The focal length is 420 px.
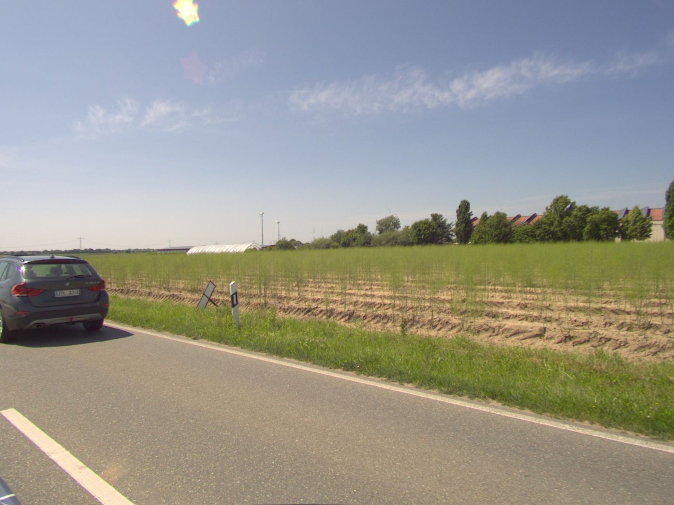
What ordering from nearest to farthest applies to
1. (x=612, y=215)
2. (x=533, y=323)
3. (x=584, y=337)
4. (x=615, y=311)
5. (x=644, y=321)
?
(x=584, y=337)
(x=533, y=323)
(x=644, y=321)
(x=615, y=311)
(x=612, y=215)

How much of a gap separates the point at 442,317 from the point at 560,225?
8147cm

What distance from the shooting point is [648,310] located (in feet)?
33.9

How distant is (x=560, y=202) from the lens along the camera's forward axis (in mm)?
81519

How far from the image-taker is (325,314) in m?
11.1

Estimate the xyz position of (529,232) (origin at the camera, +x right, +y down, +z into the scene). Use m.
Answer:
(36.37, -3.76, 82.96)

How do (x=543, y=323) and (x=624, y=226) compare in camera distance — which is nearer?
(x=543, y=323)

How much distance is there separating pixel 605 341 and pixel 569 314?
8.18 feet

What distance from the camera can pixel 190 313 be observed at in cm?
1038

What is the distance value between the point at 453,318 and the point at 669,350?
3.50m

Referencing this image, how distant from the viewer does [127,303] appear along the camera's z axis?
6.44 metres

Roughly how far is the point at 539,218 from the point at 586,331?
8308cm

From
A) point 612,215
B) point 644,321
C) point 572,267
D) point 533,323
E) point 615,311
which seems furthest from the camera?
point 612,215

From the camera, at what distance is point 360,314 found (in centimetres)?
1050

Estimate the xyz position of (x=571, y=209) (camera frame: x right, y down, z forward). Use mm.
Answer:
(43117, -7773, 81514)

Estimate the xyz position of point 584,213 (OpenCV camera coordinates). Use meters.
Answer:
(43.54, -6.72, 77.89)

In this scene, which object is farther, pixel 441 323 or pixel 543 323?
pixel 441 323

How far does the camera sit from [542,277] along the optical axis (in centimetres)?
1187

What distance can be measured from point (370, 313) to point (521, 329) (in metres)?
3.48

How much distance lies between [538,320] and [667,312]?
9.45ft

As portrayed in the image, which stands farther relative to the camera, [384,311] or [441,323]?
[384,311]

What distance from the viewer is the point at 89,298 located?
586cm

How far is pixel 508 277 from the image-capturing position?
14.4 meters
